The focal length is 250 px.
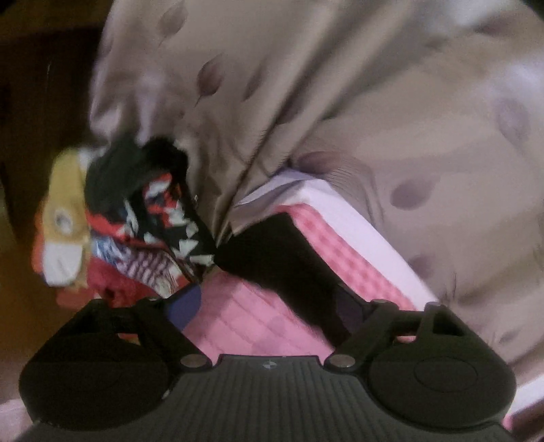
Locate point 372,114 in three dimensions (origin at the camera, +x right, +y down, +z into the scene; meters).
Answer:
(0.147, -0.161, 0.328)

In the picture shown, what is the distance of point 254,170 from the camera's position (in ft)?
1.272

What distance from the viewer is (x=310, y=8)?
0.772 feet

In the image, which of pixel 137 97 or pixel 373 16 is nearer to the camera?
pixel 373 16

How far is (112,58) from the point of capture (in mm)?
336

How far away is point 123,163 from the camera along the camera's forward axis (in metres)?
0.436

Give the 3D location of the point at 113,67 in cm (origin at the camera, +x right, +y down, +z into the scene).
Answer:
(-31.1, -30.5, 35.1)

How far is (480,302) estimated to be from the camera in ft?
1.371

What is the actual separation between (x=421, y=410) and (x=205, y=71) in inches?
19.46

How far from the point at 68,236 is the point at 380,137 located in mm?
600

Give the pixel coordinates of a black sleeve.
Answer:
(272, 258)

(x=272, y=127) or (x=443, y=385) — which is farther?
(x=272, y=127)

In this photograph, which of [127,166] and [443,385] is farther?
[127,166]

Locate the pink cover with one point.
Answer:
(245, 320)

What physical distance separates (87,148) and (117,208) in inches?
6.22

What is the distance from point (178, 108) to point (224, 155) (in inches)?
6.51

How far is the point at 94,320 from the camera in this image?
0.073 meters

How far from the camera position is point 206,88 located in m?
0.407

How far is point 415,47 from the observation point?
0.238 m
